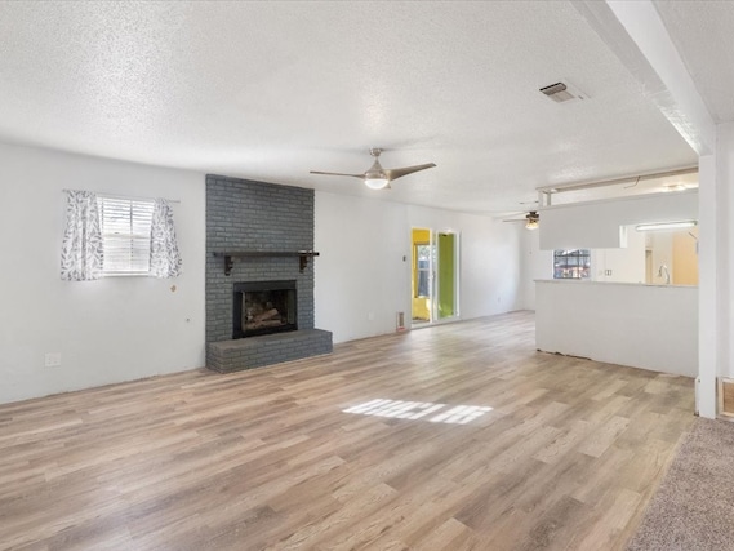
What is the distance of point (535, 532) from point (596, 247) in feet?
15.0

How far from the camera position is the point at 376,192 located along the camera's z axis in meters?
6.65

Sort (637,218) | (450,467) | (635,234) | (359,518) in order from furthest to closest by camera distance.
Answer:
(635,234)
(637,218)
(450,467)
(359,518)

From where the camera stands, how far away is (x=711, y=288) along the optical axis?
352 centimetres

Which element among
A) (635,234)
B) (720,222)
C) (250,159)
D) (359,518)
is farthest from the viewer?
(635,234)

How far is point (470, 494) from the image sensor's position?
233 cm

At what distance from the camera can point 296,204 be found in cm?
611

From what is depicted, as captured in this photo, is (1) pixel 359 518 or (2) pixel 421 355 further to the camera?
(2) pixel 421 355

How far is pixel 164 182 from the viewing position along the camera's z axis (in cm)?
479

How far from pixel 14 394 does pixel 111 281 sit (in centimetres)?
139

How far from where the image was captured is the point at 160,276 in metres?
4.70

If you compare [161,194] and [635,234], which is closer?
[161,194]

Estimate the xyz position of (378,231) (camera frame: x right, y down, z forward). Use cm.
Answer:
(20, -81, 739)

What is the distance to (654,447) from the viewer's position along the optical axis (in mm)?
2997

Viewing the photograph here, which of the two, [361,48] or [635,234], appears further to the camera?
[635,234]

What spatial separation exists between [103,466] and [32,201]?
9.57 ft

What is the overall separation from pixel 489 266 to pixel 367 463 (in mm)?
8129

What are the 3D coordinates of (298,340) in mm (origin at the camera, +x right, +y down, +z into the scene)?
(-973, 909, 5555)

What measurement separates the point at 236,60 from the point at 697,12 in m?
2.35

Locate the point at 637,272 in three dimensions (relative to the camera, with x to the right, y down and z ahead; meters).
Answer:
(5.59, -0.05, 8.49)

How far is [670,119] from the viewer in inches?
104

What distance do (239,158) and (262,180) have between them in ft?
3.96

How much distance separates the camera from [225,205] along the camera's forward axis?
5335 millimetres
